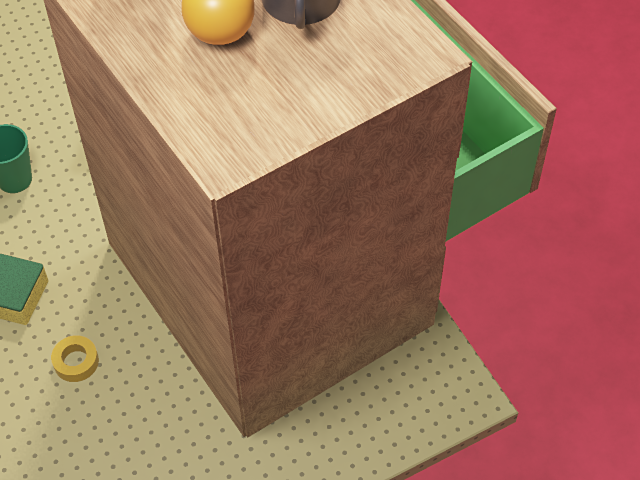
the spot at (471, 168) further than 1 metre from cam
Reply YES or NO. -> YES
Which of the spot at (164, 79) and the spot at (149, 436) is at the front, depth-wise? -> the spot at (164, 79)
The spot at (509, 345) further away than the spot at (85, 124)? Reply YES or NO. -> YES
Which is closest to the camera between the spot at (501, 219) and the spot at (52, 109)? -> the spot at (52, 109)
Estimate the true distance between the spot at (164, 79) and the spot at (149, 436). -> 0.52 metres
